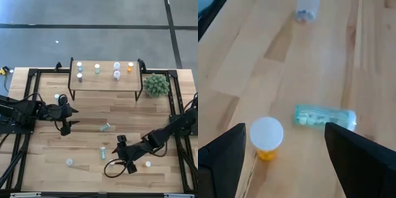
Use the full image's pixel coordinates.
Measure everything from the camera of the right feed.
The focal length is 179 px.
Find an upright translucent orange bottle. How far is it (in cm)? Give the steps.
Position in the image: (267, 136)
Opposite edges: (250, 138), (283, 138)
Size in the image = 283 - 250 = 33 px
Real size: about 2.5 cm
Depth = focal length * real size / size in the image = 179 * 2.5 / 33 = 13.6 cm
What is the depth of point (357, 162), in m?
0.073
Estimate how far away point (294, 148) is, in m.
0.191
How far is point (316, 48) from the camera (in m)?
0.262
